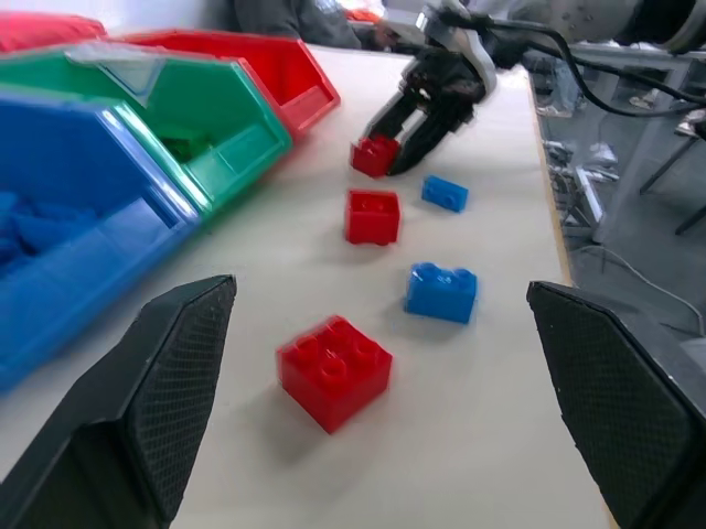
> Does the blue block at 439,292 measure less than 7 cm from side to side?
yep
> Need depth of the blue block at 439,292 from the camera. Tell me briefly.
20.1 cm, roughly.
